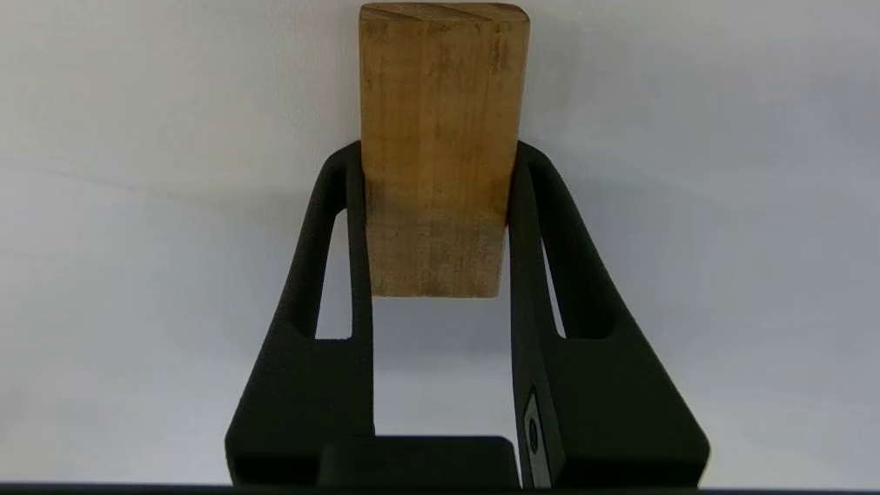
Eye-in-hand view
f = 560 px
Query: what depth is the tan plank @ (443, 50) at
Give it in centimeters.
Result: About 11.3 centimeters.
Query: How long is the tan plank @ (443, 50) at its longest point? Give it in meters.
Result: Around 0.070 meters, longest side.
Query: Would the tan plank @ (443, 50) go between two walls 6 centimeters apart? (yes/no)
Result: Yes
